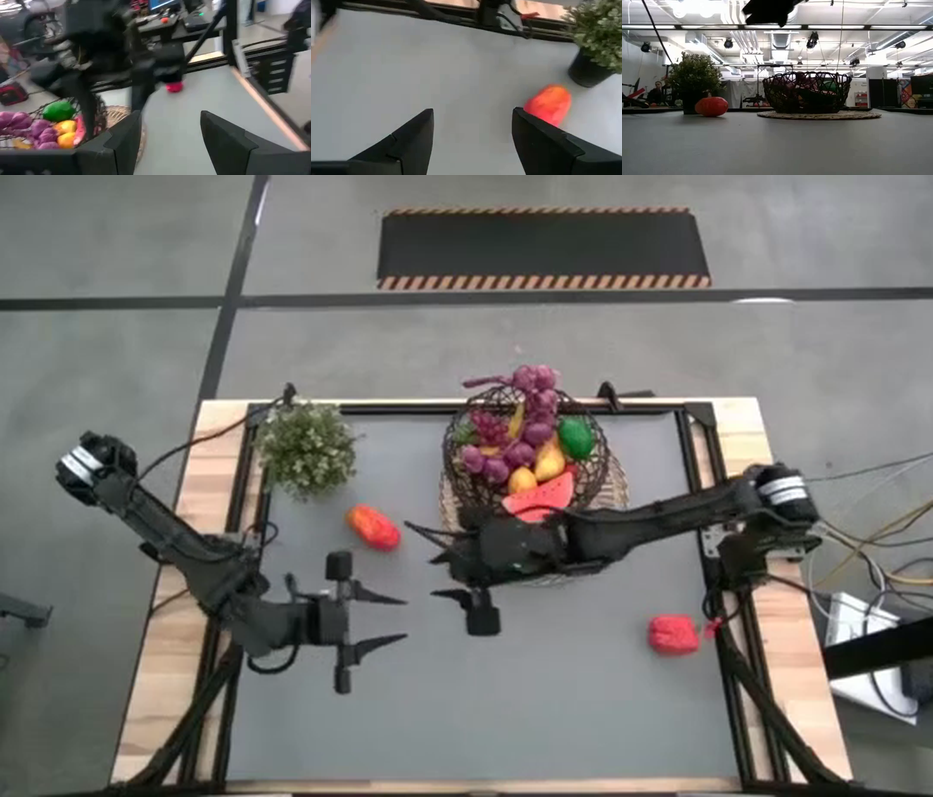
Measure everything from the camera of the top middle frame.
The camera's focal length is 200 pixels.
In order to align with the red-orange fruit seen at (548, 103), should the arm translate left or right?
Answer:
Right.
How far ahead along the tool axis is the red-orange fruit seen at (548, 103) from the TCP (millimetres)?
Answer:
185 millimetres.
